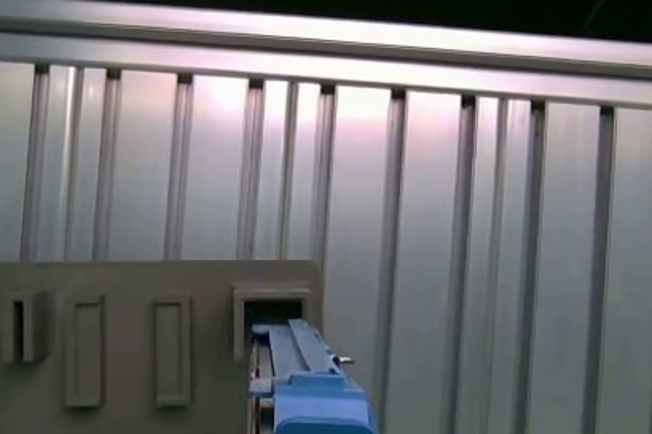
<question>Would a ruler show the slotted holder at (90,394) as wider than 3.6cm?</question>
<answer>Nope.</answer>
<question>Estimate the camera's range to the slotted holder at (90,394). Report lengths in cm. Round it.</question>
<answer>33</answer>
